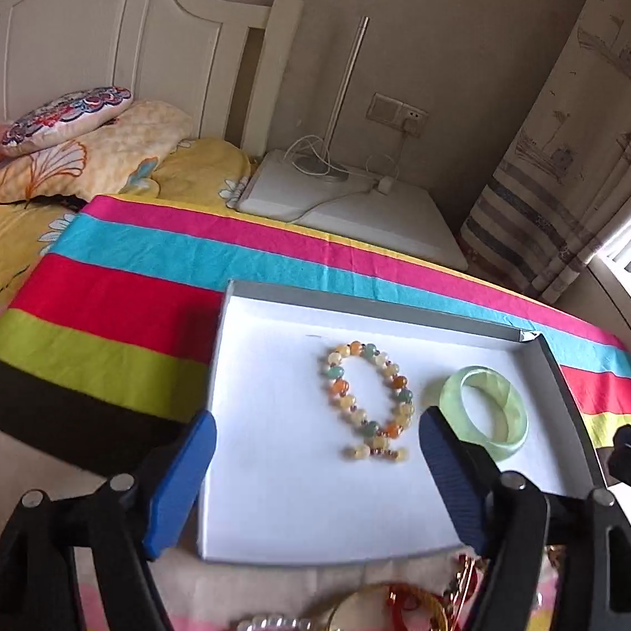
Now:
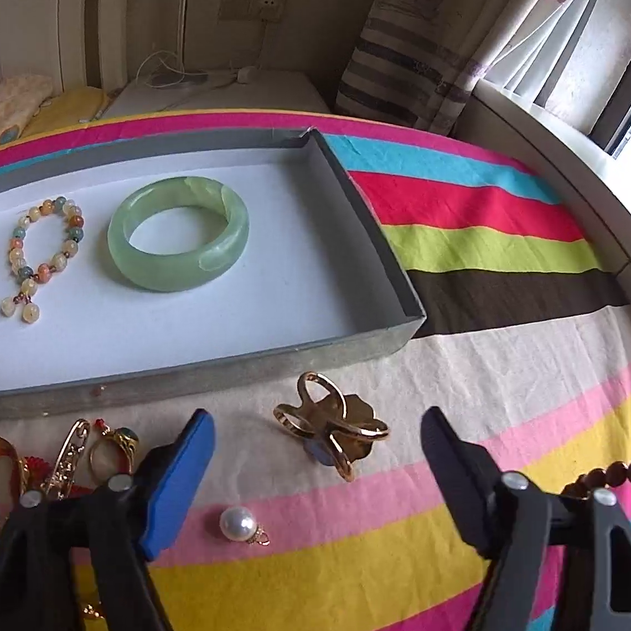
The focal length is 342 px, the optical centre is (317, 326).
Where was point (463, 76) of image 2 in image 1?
[585, 250]
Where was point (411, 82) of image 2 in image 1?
[531, 234]
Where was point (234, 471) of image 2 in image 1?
hidden
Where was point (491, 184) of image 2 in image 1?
[607, 368]
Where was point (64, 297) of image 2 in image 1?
[411, 456]
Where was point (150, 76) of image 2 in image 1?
[294, 155]
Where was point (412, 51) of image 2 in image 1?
[539, 205]
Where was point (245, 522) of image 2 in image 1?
[538, 598]
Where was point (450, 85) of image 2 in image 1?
[573, 255]
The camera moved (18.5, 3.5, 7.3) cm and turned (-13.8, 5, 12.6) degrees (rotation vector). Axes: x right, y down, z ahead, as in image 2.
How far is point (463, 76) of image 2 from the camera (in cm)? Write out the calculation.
Match in image 1: (585, 250)
Lens distortion: too large to triangulate
Depth ~ 40.6 cm
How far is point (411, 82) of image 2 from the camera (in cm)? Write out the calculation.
Match in image 1: (531, 234)
Lens distortion: too large to triangulate
Depth ~ 58.2 cm
